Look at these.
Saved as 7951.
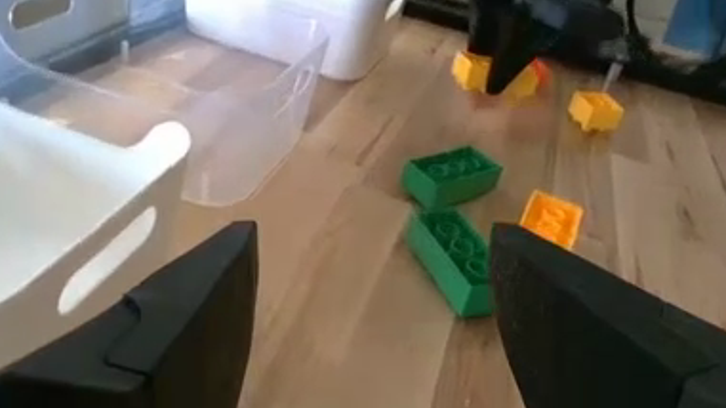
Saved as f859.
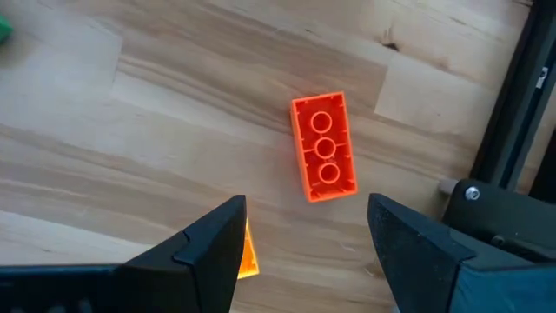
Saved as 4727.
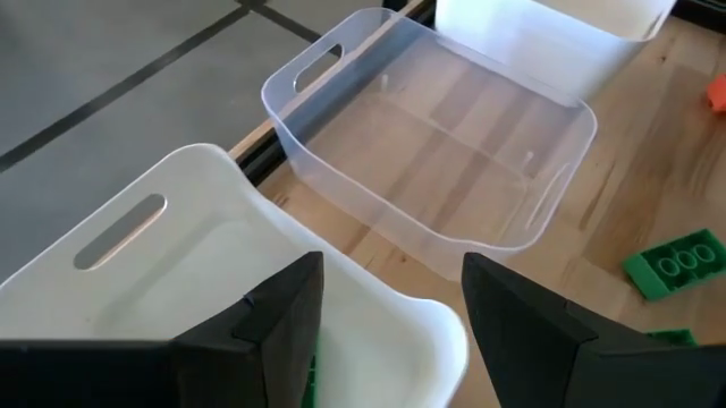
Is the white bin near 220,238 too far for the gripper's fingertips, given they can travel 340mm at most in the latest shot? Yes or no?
no
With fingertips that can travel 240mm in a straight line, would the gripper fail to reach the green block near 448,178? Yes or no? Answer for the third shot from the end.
yes
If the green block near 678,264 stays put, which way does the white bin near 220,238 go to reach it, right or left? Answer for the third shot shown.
right
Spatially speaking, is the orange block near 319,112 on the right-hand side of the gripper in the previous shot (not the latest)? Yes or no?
yes
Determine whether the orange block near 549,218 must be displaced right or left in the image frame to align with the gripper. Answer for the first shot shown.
left
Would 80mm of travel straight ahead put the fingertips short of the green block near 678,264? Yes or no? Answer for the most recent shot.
yes
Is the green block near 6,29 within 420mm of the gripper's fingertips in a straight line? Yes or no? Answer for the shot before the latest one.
yes
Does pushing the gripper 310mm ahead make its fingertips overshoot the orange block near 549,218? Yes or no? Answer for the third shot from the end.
yes
